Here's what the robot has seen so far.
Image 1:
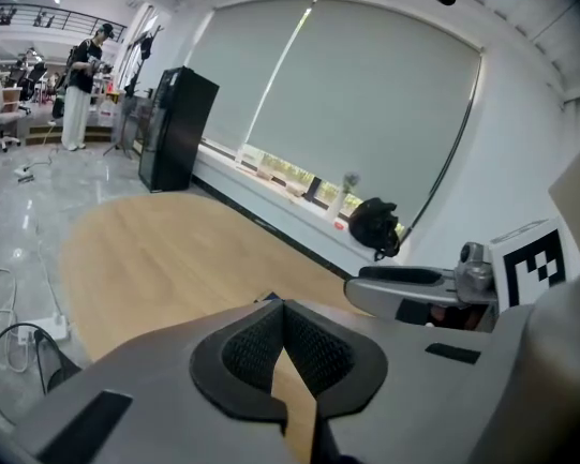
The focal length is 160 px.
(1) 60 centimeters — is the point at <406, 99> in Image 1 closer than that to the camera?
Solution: No
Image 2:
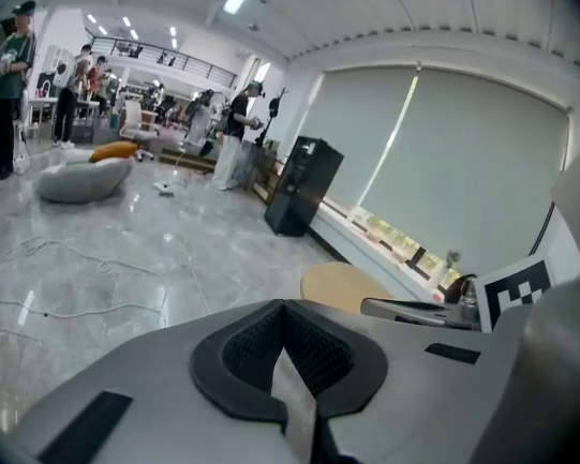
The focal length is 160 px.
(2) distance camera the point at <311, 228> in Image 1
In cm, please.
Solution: 124.8 centimeters
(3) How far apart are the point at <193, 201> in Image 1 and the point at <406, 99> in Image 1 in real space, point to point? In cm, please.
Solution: 157.7 centimeters
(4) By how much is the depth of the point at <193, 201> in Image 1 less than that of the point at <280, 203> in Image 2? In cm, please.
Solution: 122.1 centimeters
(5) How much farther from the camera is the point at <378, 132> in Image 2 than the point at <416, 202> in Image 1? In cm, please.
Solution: 48.4 centimeters
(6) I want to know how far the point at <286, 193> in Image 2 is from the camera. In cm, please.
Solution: 163.3 centimeters
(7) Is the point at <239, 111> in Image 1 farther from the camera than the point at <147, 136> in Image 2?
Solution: No
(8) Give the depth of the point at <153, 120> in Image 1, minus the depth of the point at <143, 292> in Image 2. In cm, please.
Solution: 30.2 centimeters
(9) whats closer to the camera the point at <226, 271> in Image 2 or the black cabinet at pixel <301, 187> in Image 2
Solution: The point at <226, 271> in Image 2
